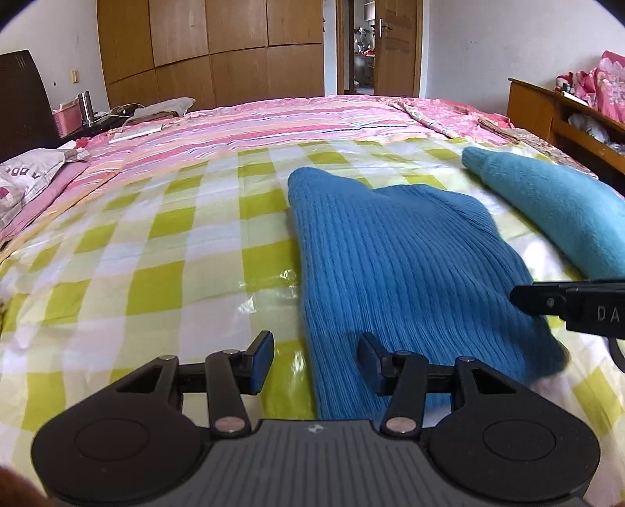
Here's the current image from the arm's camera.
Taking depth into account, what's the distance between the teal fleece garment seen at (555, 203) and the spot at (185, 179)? around 20.6 inches
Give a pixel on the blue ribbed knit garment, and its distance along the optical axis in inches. (390, 254), 7.3 inches
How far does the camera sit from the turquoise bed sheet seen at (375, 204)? no turquoise bed sheet visible
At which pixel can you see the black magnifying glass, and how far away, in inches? not in frame
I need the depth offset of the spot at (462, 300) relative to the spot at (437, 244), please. around -1.3 inches
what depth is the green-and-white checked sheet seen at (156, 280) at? around 9.6 inches
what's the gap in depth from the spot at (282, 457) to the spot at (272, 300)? around 6.9 inches
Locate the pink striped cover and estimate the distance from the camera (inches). (293, 121), 27.5 inches
